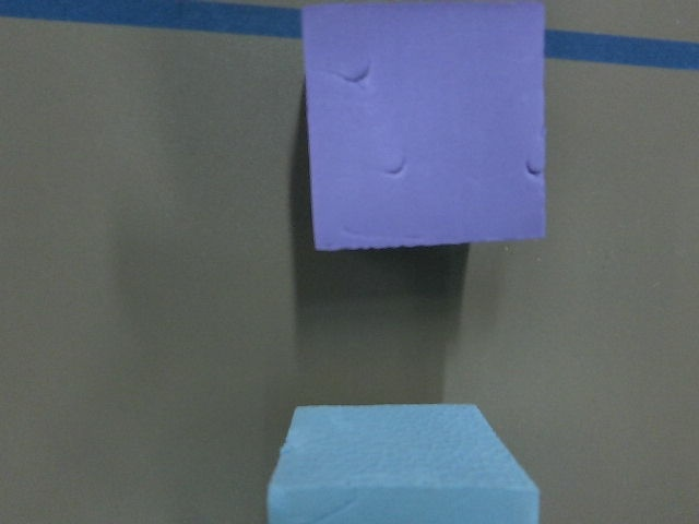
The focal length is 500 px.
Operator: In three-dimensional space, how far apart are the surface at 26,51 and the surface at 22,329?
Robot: 9.8 cm
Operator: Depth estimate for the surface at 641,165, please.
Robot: 19.3 cm
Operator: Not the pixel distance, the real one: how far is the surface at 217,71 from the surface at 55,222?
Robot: 7.9 cm
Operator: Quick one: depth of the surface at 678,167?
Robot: 19.5 cm
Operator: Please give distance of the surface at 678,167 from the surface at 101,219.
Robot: 21.9 cm
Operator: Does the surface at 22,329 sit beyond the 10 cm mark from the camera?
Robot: yes
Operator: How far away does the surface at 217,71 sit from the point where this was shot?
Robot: 17.7 cm
